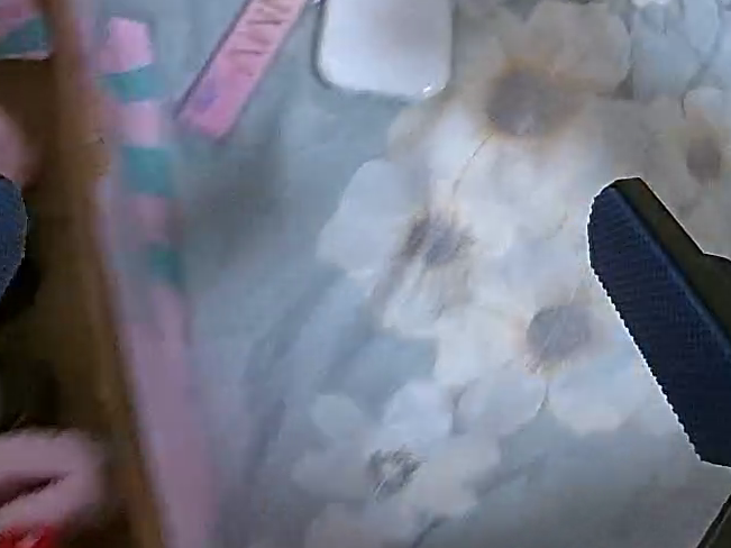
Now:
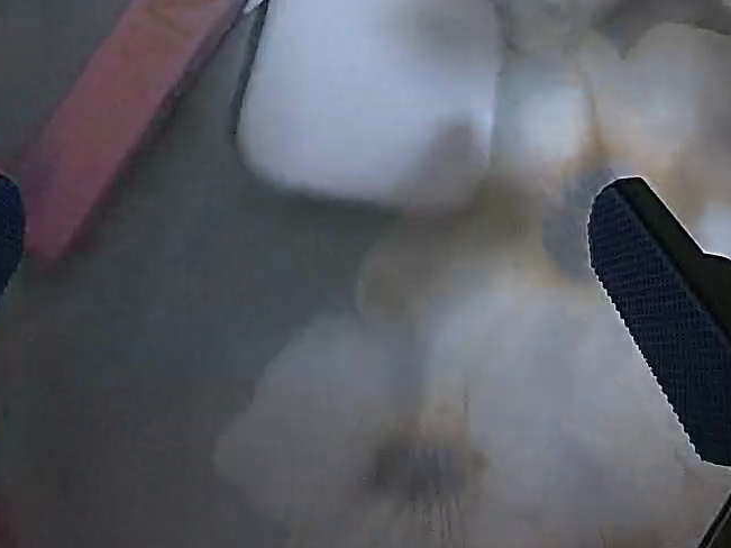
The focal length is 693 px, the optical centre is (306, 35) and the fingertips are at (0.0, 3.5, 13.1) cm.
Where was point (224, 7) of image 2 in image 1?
out of view
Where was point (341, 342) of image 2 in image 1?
[383, 173]
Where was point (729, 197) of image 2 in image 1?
[595, 92]
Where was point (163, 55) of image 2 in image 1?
[272, 26]
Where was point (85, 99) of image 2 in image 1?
[230, 51]
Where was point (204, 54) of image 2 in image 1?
[294, 24]
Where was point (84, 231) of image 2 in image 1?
[234, 122]
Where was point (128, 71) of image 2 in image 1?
[254, 35]
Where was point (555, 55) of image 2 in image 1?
[483, 17]
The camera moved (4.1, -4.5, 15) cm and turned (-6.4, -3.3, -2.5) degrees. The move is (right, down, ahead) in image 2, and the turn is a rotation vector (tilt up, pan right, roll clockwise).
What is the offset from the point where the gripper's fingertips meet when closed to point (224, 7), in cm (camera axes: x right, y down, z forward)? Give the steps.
In image 1: out of view, so can't triangulate
Estimated depth ~ 18.8 cm
Right of the camera = (x - centre x) * depth / focal length = (224 - 306) * 18.8 / 693 = -2.2 cm
Down from the camera = (y - centre y) * depth / focal length = (7 - 35) * 18.8 / 693 = -0.8 cm
Offset = (right, down, depth) - fingertips = (-2.2, -0.8, 18.8) - (0.0, 3.5, 13.1) = (-2.2, -4.3, 5.7) cm
Between the fingers? no
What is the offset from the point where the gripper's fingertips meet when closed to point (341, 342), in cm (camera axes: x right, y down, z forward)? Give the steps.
In image 1: (383, 173)
Lens distortion: too large to triangulate
Estimated depth ~ 15.2 cm
Right of the camera ~ 0.8 cm
Down from the camera ~ 7.3 cm
Offset = (right, down, depth) - fingertips = (0.8, 7.3, 15.2) - (0.0, 3.5, 13.1) = (0.8, 3.8, 2.1) cm
Between the fingers? no
